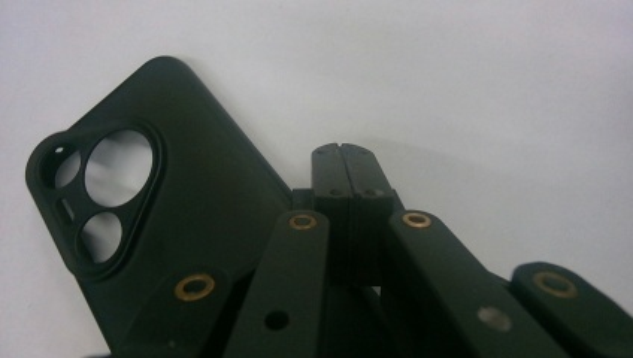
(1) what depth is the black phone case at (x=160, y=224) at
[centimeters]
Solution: 10.1 centimeters
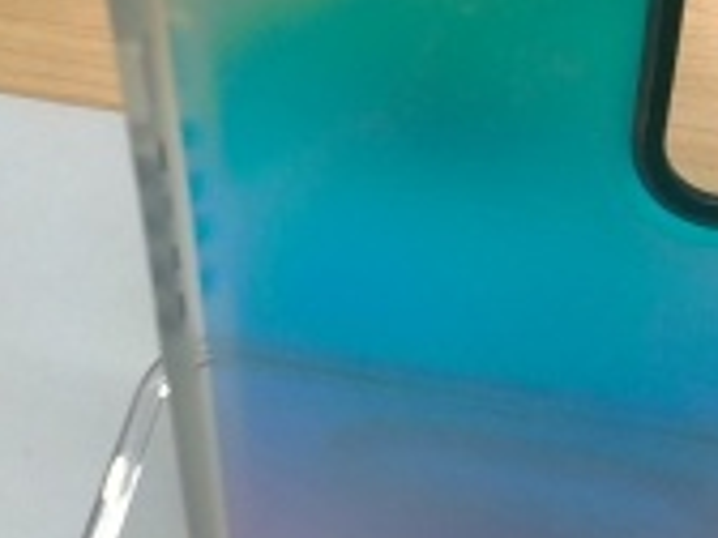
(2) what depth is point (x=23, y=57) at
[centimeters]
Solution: 29.3 centimeters
